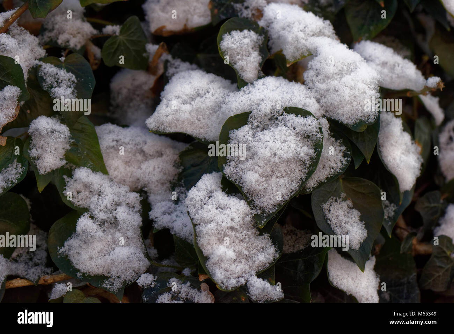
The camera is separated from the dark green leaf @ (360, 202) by 32.0 cm.
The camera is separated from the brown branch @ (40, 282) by 31.9 cm.
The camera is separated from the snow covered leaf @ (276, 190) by 28.5 cm.
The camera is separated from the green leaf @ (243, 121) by 29.9 cm.
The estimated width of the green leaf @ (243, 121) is 6.0 cm.
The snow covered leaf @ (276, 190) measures 5.8 cm across.
